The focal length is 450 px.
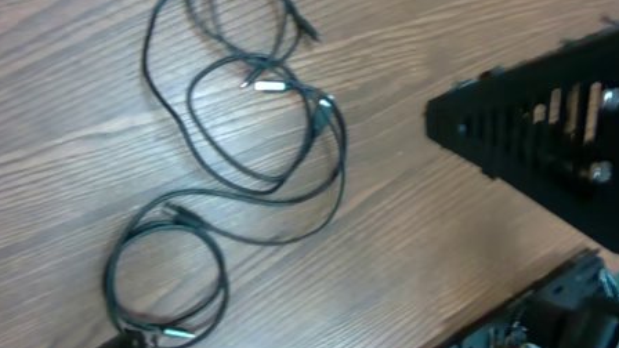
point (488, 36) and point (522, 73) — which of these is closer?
point (522, 73)

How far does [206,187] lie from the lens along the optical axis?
45.0 centimetres

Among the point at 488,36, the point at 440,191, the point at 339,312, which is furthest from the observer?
the point at 488,36

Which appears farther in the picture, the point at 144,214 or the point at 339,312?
the point at 339,312

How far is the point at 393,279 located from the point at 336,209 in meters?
0.106

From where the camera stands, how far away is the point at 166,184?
1.442ft

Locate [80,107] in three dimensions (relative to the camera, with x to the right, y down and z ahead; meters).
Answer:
(-0.209, -0.061, 0.423)

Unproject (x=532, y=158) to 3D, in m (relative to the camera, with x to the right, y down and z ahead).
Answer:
(0.072, -0.005, 0.141)

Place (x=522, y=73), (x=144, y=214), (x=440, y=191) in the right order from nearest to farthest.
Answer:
(x=522, y=73), (x=144, y=214), (x=440, y=191)

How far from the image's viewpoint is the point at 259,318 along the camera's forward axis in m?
0.456

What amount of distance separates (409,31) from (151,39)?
0.939 feet

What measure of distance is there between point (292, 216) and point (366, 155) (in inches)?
4.31

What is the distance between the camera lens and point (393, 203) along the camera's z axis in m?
0.510

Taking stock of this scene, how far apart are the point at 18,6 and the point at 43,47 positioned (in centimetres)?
4.0

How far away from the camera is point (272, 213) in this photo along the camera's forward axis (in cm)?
46.9

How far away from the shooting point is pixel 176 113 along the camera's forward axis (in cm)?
44.7

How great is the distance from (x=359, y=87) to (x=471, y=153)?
36.1cm

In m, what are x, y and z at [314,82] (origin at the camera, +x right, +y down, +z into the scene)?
(0.006, -0.099, 0.492)

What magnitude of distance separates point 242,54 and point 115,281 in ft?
0.833

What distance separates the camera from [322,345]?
47.4 cm

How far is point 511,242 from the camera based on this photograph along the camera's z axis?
0.557 metres

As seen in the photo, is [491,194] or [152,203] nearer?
[152,203]

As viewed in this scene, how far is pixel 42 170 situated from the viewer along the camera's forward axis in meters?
0.409
